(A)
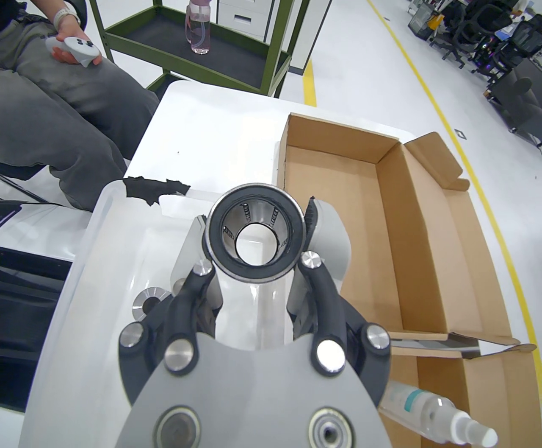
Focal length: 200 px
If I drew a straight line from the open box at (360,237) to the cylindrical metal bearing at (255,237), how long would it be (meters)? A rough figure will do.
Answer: Around 0.18 meters.
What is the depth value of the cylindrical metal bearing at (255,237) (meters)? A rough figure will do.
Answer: Around 0.30 meters.
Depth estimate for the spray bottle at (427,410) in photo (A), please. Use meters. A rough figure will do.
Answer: Around 0.16 meters.
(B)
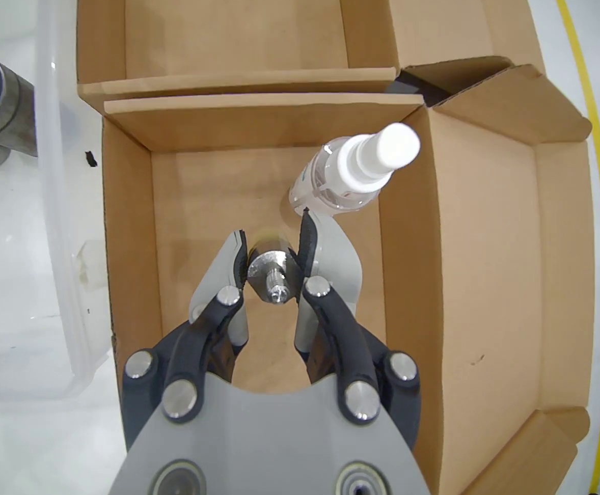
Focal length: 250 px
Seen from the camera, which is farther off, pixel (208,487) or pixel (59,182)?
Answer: Pixel (59,182).
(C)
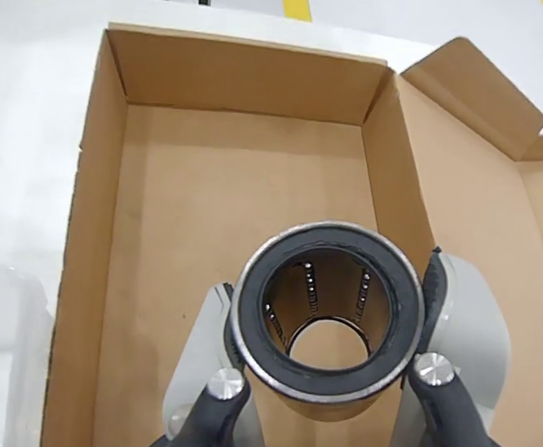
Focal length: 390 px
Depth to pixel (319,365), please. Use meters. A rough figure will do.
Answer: Around 0.26 meters.
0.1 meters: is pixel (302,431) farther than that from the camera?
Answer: Yes.
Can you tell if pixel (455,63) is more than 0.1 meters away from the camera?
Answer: Yes.
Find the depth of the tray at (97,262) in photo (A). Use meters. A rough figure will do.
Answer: Around 0.25 meters.
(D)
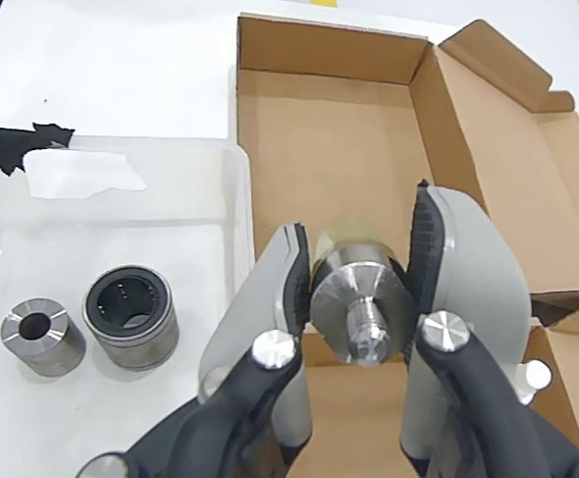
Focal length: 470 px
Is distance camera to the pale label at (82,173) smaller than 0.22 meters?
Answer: No.
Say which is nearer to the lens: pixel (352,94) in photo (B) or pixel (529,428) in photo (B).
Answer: Pixel (352,94) in photo (B).
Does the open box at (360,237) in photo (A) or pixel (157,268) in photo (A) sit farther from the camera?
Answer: The open box at (360,237) in photo (A).
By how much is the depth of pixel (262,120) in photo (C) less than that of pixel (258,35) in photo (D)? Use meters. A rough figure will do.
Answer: 0.13 meters.
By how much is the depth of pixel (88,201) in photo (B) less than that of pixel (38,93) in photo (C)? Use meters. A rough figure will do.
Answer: 0.23 meters.
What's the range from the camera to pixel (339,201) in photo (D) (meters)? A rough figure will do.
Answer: Around 0.46 meters.
